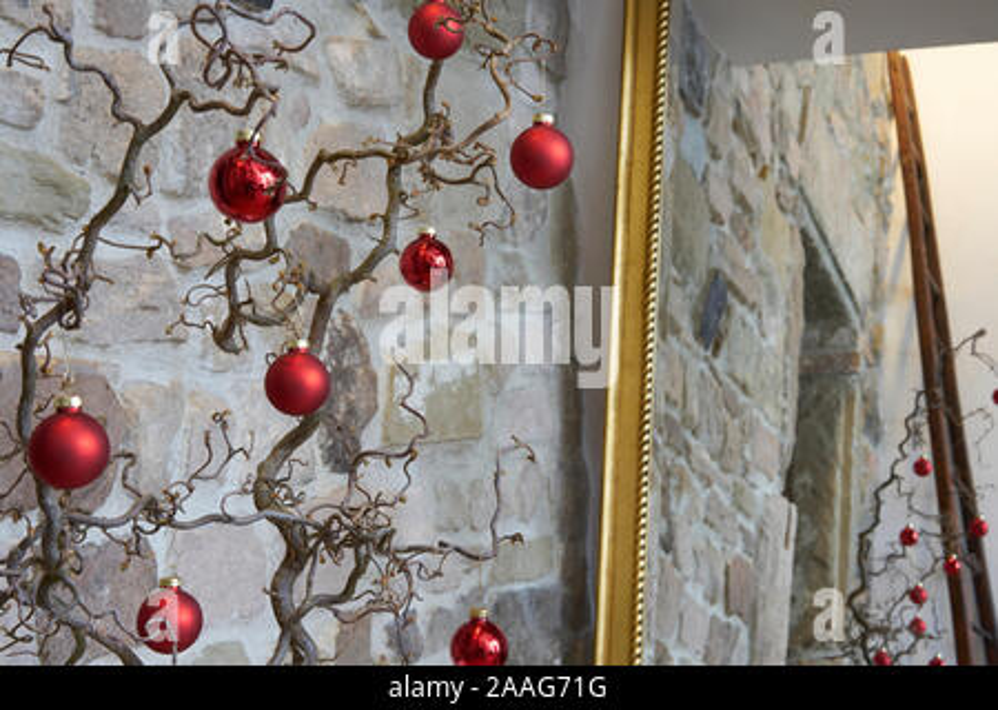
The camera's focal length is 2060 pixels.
the matte red bauble @ [69, 447] width (real) (centimetres): 6
the rough stone block @ [347, 393] estimated length (centimetres): 16
depth to the rough stone block @ [347, 393] (centimetres): 219
depth reading for the matte red bauble @ [69, 447] (centimetres): 148
d(the rough stone block @ [347, 393], the matte red bauble @ [69, 447]) (centimetres): 73
